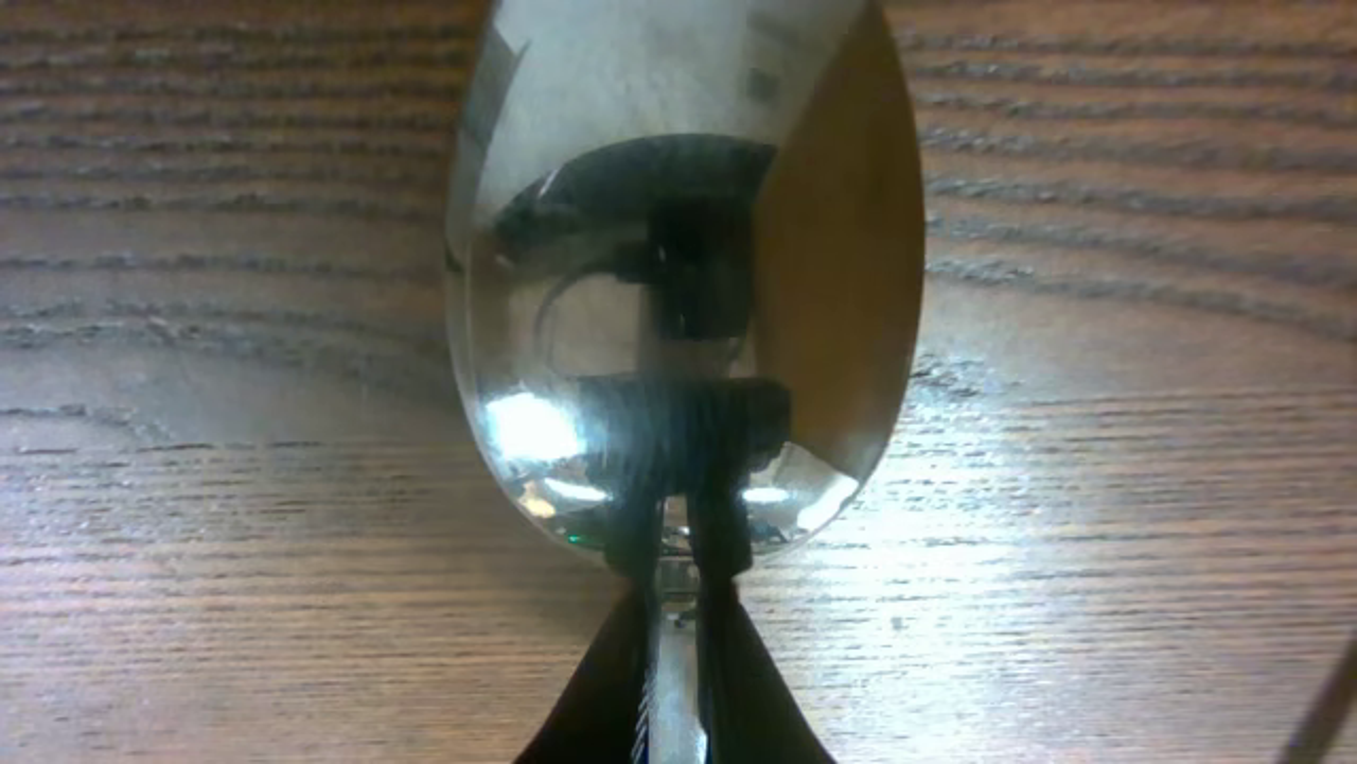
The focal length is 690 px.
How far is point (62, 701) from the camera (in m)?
0.104
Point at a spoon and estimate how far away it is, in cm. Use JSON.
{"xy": [685, 209], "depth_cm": 6.9}
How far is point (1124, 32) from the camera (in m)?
0.063
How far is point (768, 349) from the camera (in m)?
0.075
